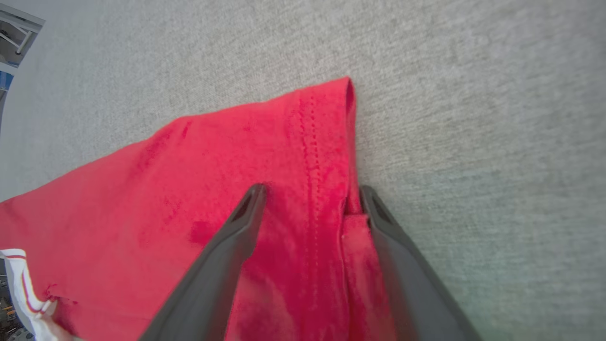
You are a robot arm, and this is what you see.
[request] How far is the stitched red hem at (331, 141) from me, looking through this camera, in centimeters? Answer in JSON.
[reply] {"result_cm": 9.2}
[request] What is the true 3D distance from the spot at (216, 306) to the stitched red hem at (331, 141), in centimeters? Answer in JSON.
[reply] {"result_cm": 6.6}
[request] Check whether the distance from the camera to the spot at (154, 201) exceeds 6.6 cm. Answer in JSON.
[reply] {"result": true}
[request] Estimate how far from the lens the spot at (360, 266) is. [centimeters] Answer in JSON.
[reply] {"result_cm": 8.6}
